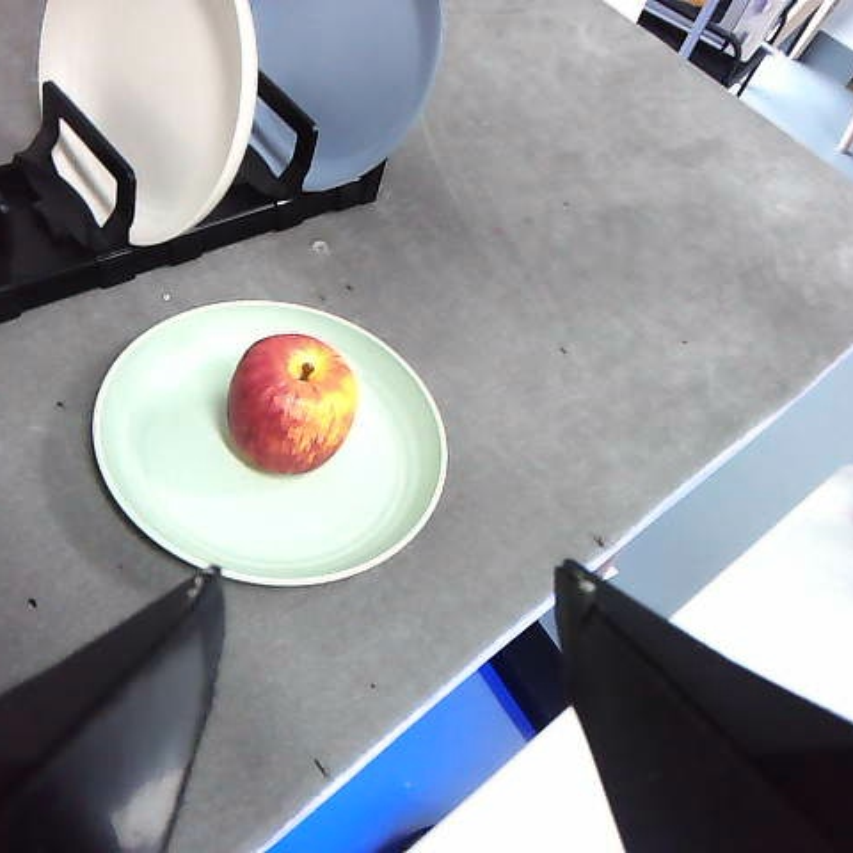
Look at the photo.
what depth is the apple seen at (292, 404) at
Roughly 0.423 metres from the viewpoint.
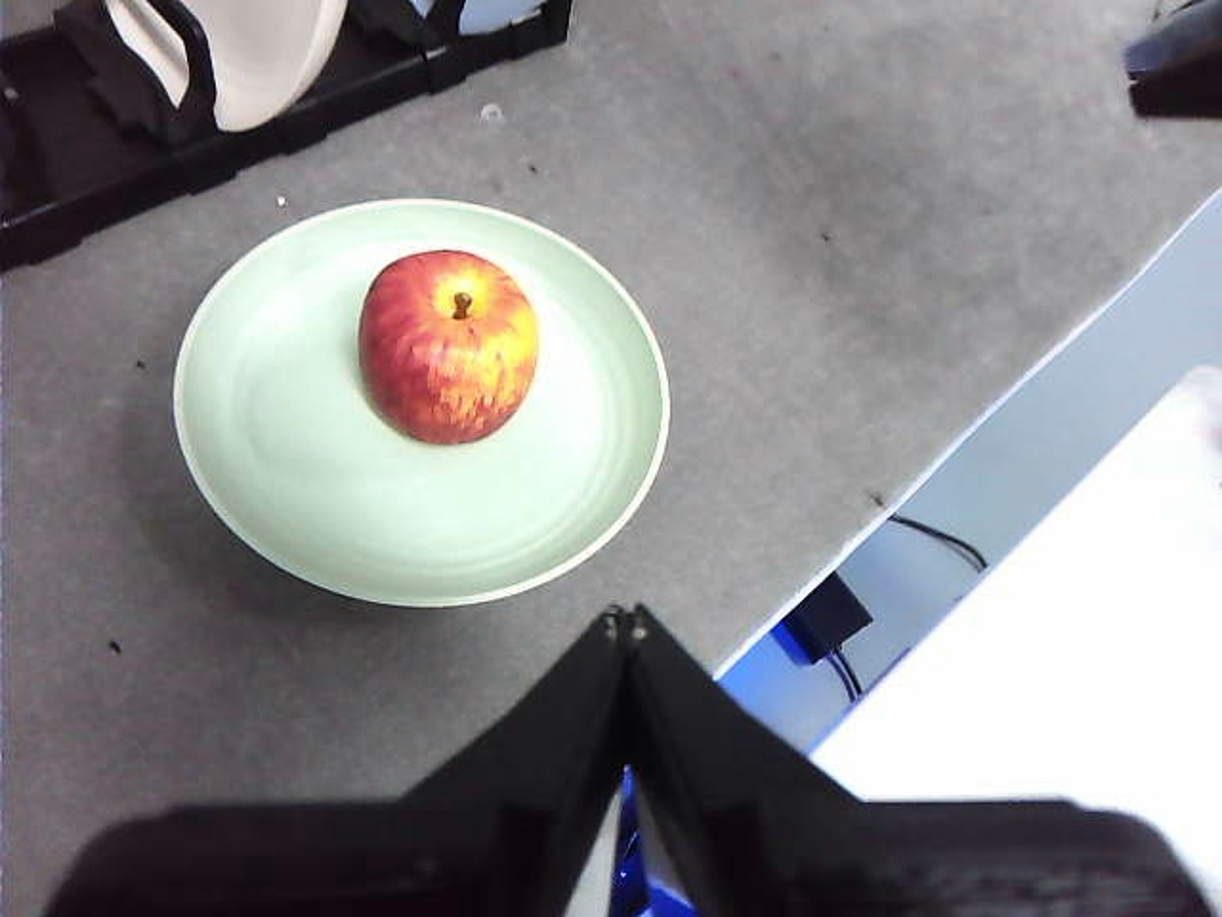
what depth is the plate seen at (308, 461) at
Roughly 0.359 metres from the viewpoint.
